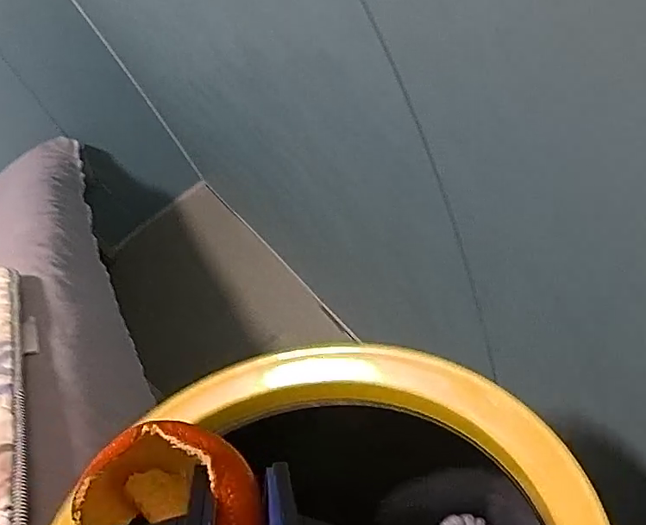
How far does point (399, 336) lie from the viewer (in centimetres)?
68.2

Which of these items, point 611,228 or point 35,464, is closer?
point 611,228

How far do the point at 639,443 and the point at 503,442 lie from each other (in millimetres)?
130

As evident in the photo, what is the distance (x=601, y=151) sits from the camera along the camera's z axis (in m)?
0.17

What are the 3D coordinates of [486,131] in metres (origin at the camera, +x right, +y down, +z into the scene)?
(0.077, -0.062, 0.235)

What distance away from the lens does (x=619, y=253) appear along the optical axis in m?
0.20

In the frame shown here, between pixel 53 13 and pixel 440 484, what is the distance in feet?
5.45

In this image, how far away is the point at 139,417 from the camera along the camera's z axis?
562mm

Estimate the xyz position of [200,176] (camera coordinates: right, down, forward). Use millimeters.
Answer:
(-413, -304, 1787)

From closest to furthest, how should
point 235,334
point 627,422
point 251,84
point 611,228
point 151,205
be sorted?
point 611,228 → point 627,422 → point 251,84 → point 235,334 → point 151,205

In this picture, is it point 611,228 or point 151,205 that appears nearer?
point 611,228

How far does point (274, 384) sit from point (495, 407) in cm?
11.0

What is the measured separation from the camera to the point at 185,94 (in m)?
0.92

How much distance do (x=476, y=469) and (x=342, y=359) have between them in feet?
0.27

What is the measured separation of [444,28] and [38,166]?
132.4cm

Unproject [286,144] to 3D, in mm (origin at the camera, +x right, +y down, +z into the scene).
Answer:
(-37, -129, 568)

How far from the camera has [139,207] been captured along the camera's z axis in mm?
1756

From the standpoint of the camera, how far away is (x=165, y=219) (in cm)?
175.1

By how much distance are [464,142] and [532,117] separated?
0.209 ft

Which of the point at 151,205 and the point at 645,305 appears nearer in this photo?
the point at 645,305

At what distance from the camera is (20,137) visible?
1.46 meters

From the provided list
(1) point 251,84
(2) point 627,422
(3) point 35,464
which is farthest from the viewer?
(1) point 251,84

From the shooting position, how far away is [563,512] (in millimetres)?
159
